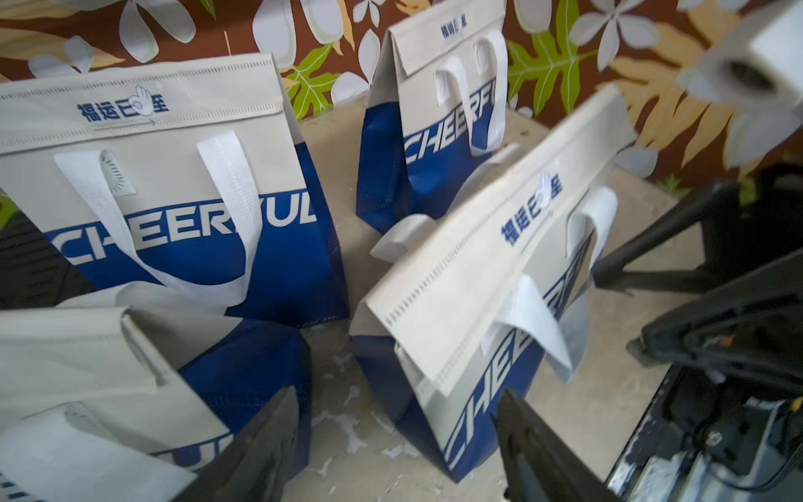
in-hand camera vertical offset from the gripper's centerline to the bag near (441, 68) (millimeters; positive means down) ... -108
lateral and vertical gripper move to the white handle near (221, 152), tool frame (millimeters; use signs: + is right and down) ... [-119, -55]
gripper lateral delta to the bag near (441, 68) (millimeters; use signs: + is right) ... 41
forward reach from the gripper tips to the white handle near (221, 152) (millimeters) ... 134
